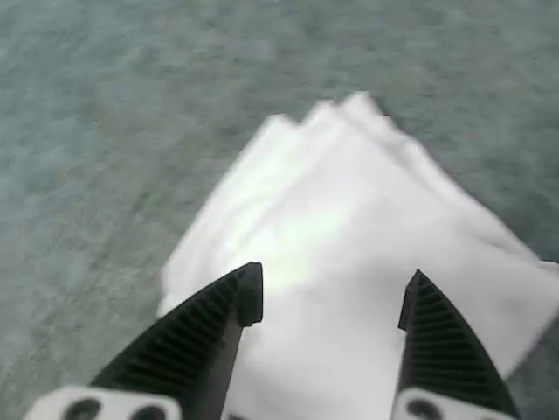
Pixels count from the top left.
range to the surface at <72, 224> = 24.0 centimetres.
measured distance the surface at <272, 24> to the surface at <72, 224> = 16.9 centimetres.
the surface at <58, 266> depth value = 23.9 centimetres.
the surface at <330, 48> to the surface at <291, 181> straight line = 8.0 centimetres.
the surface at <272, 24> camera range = 23.3 centimetres.
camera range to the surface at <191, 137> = 23.4 centimetres.
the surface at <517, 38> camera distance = 21.8 centimetres.
